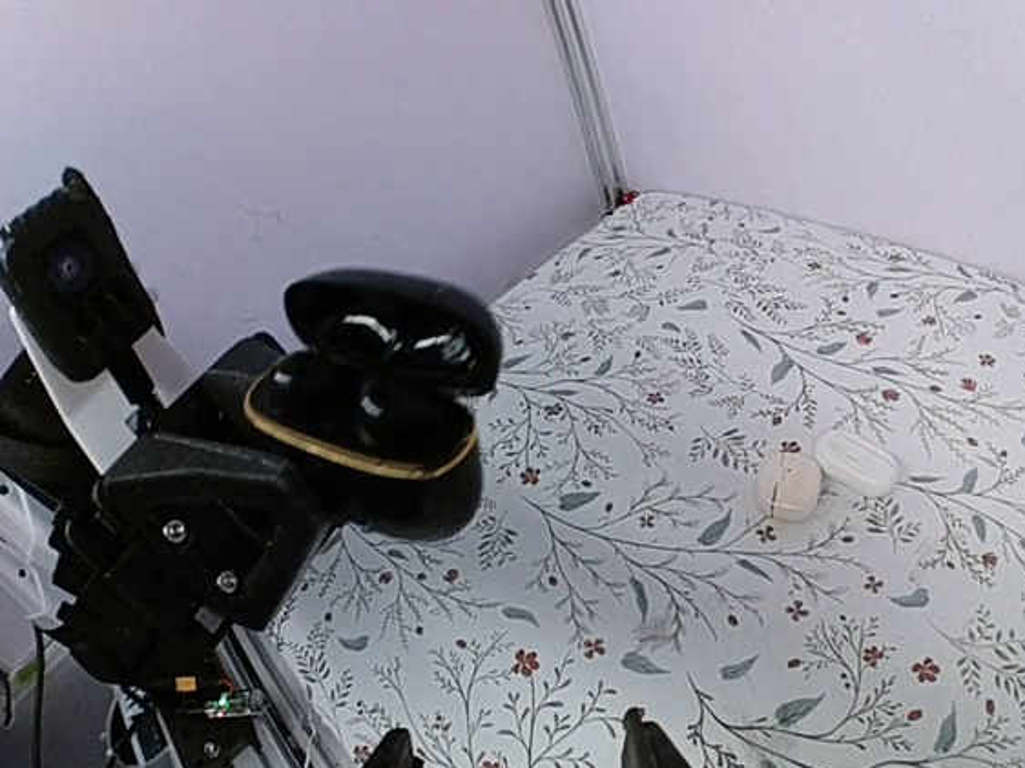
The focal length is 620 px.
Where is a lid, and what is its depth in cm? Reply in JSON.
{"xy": [383, 323], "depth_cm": 12.0}
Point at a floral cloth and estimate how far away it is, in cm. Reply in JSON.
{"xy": [869, 670], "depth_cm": 30.9}
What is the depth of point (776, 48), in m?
0.525
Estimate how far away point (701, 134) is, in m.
0.679
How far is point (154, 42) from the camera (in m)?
0.426
